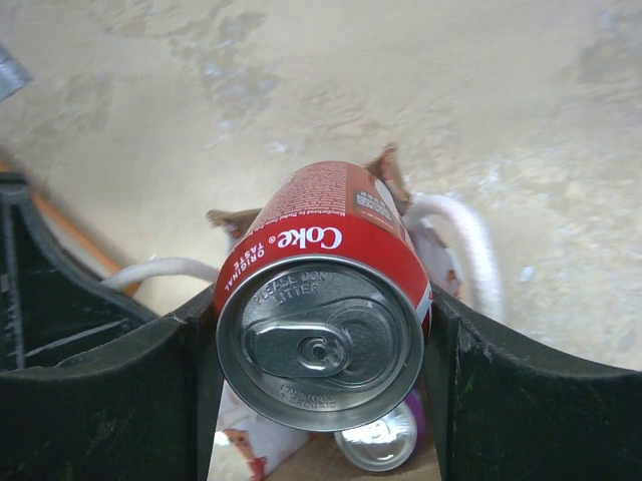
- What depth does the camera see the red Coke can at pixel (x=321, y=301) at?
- 10cm
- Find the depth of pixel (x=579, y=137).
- 37cm
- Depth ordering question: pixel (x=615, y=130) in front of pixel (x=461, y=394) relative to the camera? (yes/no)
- No
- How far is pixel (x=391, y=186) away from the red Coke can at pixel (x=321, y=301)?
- 16cm
